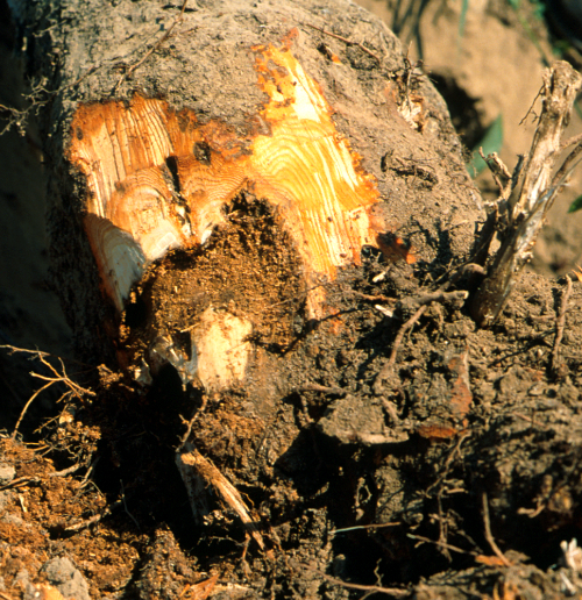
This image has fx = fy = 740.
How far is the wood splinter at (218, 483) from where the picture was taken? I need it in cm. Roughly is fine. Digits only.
50
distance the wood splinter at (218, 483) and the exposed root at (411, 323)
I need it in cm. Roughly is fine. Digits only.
17
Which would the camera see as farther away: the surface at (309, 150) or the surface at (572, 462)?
surface at (309, 150)
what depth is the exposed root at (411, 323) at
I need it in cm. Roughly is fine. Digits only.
48
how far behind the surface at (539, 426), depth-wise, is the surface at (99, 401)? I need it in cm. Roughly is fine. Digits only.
13
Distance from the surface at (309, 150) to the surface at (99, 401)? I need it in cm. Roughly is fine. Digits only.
24
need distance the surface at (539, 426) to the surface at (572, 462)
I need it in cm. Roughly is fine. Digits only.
3
